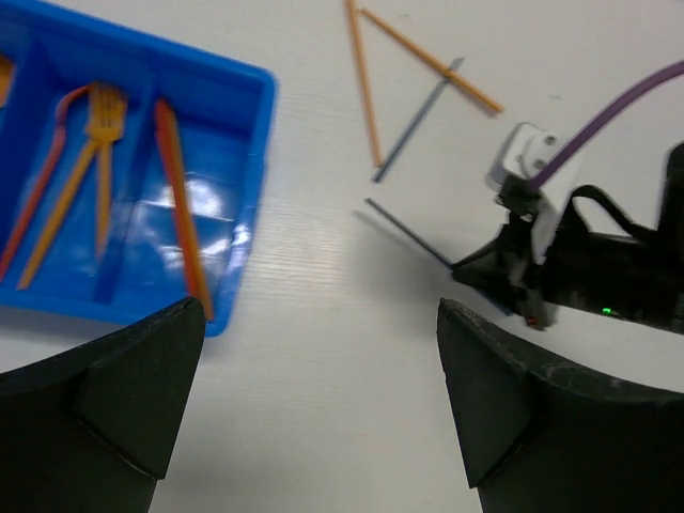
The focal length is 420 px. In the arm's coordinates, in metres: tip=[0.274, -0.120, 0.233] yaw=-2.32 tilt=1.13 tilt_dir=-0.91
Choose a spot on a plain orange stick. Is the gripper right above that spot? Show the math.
Plain orange stick: at (386, 27)
Going straight down, the gripper lands at: (244, 335)
Error right in the image: about 0.130 m
Error up in the image: about 0.324 m
Image right, in the arm's axes = (cos(yaw), sin(yaw)) = (cos(-2.32), sin(-2.32)) = (-0.681, -0.732)
Image up, in the arm's axes = (-sin(yaw), cos(yaw)) = (0.732, -0.681)
Move = error right * image right + error up * image up = 0.130 * (-0.681, -0.732) + 0.324 * (0.732, -0.681) = (0.149, -0.316) m
Target = tip + move = (0.274, -0.120) + (0.149, -0.316) = (0.423, -0.436) m
Distance to move = sqrt(0.149^2 + (-0.316)^2) = 0.349 m
Lined up (within 0.02 m)? 0.349 >= 0.02, so no
